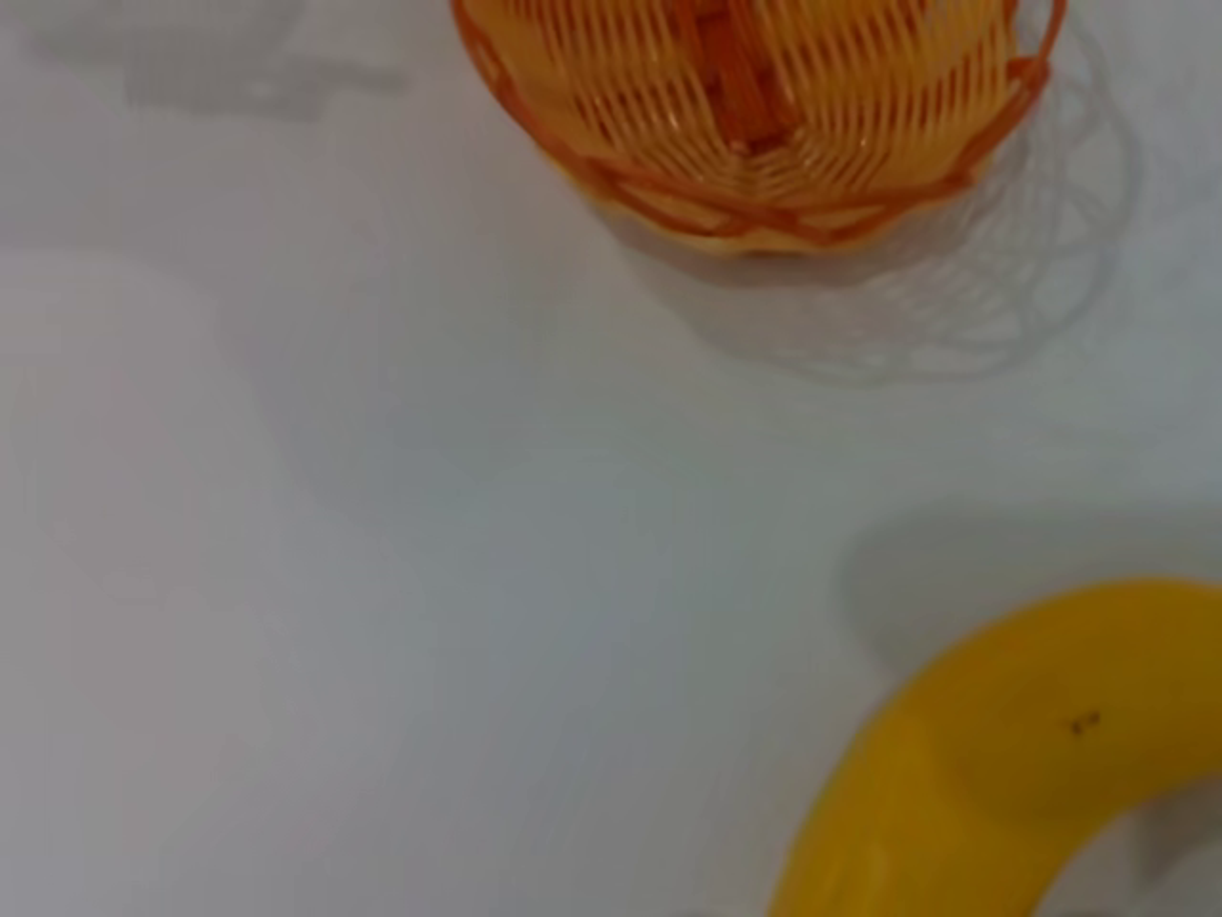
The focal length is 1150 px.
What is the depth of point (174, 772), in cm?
22.6
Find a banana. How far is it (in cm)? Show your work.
Pixel: (991, 767)
Opposite edges: (930, 666), (1072, 855)
Size in pixels = √((1072 − 930)² + (855 − 666)²) = 236 px
True size ≈ 3.8 cm
Distance from the camera = focal length × true size ÷ size in pixels = 1150 × 3.8 ÷ 236 = 18.5 cm
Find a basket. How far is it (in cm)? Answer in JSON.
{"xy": [764, 96], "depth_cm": 27.4}
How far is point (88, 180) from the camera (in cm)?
29.4
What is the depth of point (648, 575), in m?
0.23
